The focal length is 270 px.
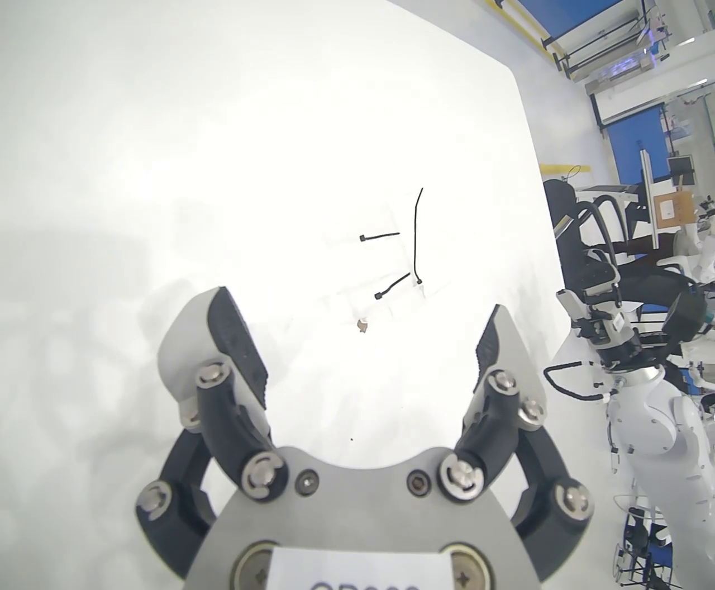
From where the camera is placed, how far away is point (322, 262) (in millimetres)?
222

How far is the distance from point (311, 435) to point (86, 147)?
0.760ft

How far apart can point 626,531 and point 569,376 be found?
3.359 meters

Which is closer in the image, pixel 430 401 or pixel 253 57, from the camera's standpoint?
pixel 253 57

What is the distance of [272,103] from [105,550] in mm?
307

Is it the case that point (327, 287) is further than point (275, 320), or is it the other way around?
point (327, 287)

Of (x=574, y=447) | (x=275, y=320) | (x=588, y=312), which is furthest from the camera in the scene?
(x=574, y=447)

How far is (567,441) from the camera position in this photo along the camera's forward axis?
2444 millimetres

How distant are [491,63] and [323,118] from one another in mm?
454

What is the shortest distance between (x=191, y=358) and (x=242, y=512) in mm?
48

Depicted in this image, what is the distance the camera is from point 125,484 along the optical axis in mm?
135

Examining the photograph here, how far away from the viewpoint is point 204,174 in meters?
0.173

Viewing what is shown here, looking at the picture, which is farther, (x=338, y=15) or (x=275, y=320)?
(x=338, y=15)

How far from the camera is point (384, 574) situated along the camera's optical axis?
0.138 feet

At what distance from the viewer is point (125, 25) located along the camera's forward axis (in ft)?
0.482

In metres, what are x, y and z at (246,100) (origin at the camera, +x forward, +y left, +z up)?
(0.192, 0.089, 0.146)

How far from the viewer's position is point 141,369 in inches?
5.70

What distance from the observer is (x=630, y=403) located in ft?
1.182

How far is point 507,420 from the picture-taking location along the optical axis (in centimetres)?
7.3

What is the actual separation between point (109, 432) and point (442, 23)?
255.3cm

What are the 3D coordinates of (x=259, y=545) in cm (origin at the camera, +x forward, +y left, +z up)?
(4.8, 2.0, -4.8)

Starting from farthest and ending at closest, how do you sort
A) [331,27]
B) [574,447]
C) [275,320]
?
1. [574,447]
2. [331,27]
3. [275,320]

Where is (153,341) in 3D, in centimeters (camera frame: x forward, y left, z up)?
(15.0, 12.2, -2.7)
